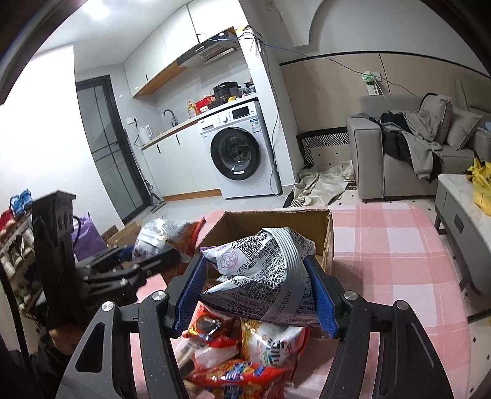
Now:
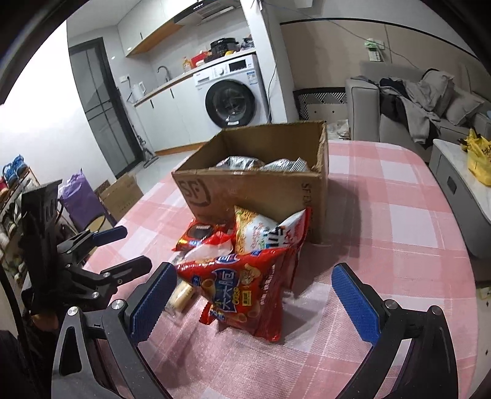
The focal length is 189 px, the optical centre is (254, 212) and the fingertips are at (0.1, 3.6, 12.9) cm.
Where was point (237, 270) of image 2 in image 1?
[242, 385]
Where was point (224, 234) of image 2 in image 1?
[230, 339]
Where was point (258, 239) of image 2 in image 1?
[262, 350]
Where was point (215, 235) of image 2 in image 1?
[222, 339]
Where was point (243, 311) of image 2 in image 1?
out of view
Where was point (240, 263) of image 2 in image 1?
[244, 381]
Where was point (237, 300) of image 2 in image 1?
out of view
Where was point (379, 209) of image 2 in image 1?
[382, 294]
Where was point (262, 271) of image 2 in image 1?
[263, 386]
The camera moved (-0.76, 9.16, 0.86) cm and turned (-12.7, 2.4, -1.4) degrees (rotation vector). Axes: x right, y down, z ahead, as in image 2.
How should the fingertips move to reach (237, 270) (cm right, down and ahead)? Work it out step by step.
Same point in image 1: (242, 385)
Lens distortion: too large to triangulate
Depth ≈ 15.4 cm
Right of the camera = (x - centre x) · depth / focal length = (237 - 254) · 15.4 / 189 = -1.4 cm
Down from the camera = (y - centre y) · depth / focal length = (270 - 212) · 15.4 / 189 = 4.7 cm
Offset = (right, down, depth) - fingertips = (-1.4, 4.7, 15.4) - (0.1, 3.6, 12.9) = (-1.5, 1.1, 2.5) cm
Between the fingers? no
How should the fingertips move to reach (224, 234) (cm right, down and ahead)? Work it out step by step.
Same point in image 1: (230, 339)
Lens distortion: too large to triangulate
Depth ≈ 23.1 cm
Right of the camera = (x - centre x) · depth / focal length = (224 - 254) · 23.1 / 189 = -3.7 cm
Down from the camera = (y - centre y) · depth / focal length = (234 - 212) · 23.1 / 189 = 2.7 cm
Offset = (right, down, depth) - fingertips = (-3.7, 2.7, 23.1) - (0.1, 3.6, 12.9) = (-3.8, -0.9, 10.2) cm
Between the fingers? no
